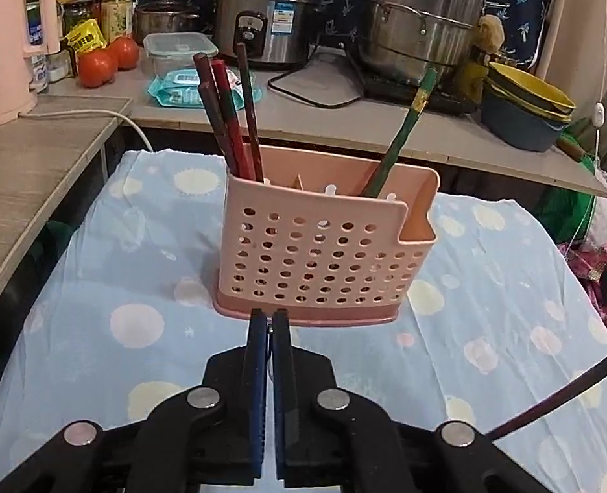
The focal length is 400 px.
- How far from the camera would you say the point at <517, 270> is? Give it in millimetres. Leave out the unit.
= 501
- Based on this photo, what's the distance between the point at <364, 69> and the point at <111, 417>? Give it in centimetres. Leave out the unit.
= 86.1
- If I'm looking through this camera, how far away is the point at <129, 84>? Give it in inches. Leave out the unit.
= 27.7
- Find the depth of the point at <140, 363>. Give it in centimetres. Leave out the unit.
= 30.2
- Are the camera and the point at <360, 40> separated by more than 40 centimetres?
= Yes
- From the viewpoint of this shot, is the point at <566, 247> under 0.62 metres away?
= No
